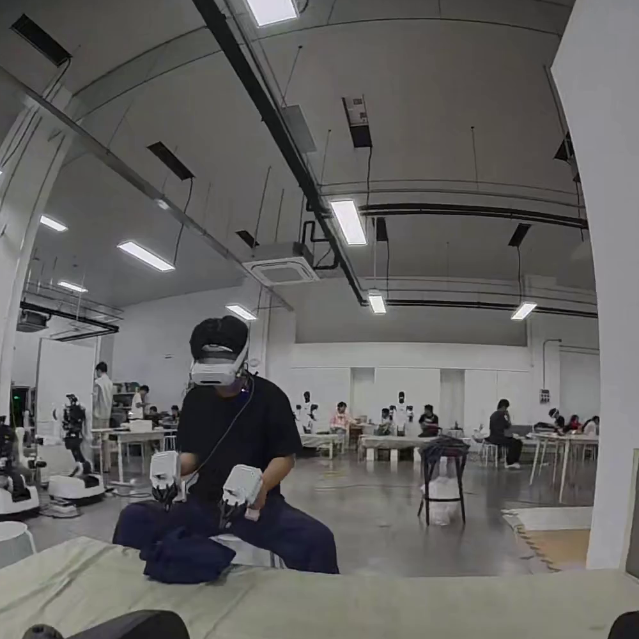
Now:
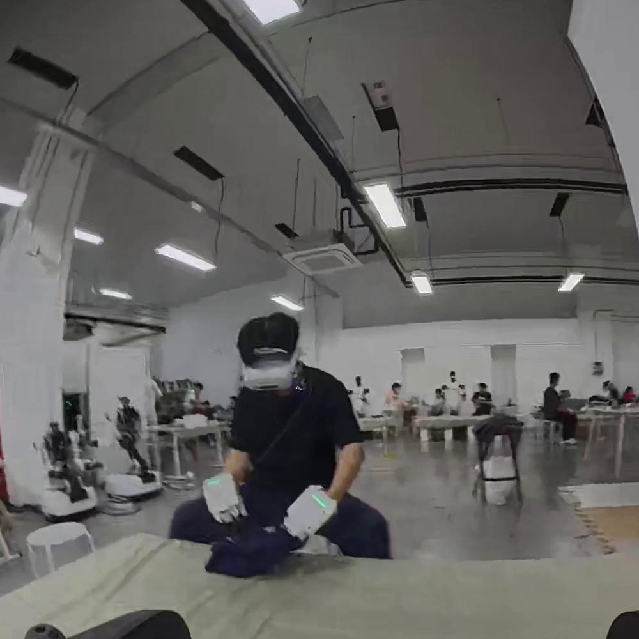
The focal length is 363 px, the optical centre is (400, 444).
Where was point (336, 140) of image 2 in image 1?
[309, 152]
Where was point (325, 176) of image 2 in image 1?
[293, 187]
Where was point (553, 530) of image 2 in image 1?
[496, 550]
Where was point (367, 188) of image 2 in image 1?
[333, 203]
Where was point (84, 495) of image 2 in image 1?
[26, 494]
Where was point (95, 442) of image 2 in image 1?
[40, 440]
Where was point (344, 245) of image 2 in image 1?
[304, 258]
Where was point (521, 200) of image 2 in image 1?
[482, 227]
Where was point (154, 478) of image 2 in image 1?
[97, 482]
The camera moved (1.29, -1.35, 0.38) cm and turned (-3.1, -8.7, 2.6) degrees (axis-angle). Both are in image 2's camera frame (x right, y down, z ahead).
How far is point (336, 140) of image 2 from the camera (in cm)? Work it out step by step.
Same point in image 1: (309, 152)
Lens distortion: too large to triangulate
Depth ≈ 454.4 cm
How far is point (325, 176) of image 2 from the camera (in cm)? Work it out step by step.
Same point in image 1: (293, 187)
Lens distortion: too large to triangulate
Depth ≈ 557.3 cm
